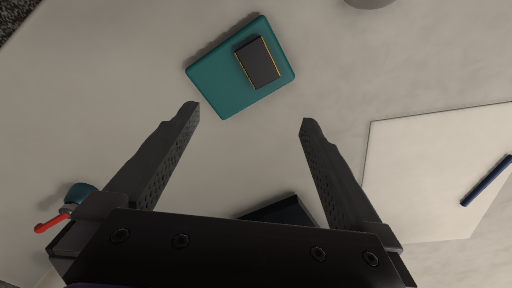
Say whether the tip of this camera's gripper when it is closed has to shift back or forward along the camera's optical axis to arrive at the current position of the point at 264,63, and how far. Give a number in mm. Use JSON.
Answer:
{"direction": "forward", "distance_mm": 122}

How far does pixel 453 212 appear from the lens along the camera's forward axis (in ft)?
1.638

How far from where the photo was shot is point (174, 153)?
113 millimetres

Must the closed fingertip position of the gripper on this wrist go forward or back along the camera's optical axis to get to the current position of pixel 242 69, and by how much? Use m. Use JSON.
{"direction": "forward", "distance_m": 0.139}

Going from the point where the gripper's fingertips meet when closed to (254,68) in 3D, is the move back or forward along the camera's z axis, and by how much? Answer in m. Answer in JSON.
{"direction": "forward", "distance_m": 0.125}

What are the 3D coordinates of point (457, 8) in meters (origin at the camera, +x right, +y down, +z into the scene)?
(0.272, -0.183, 0.282)

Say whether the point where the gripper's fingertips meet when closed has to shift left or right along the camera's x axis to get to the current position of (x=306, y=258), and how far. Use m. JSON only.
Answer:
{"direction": "right", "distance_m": 0.017}

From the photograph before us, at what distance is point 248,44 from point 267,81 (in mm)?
55

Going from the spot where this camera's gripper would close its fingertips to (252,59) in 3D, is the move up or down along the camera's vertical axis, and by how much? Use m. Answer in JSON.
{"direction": "up", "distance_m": 0.096}

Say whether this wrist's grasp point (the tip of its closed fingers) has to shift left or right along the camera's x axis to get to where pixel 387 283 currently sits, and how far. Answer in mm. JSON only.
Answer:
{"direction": "right", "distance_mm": 37}

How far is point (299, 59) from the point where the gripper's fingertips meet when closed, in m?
0.199

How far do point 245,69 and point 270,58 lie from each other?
1.47 inches

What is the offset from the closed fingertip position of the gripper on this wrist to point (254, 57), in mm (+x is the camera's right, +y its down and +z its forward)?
(2, -98, 117)

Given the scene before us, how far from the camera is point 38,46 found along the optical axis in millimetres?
310

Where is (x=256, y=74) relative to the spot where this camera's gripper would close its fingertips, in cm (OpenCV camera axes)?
(0.5, -7.9, 13.0)

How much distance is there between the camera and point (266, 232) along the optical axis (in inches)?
2.38

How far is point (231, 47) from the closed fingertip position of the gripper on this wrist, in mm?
171

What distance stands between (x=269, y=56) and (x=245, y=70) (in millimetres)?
38

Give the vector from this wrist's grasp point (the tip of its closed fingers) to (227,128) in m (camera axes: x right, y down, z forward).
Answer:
(-0.048, -0.009, 0.217)

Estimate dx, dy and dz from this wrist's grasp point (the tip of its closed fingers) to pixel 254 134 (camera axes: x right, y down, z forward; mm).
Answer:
(1, 2, 223)
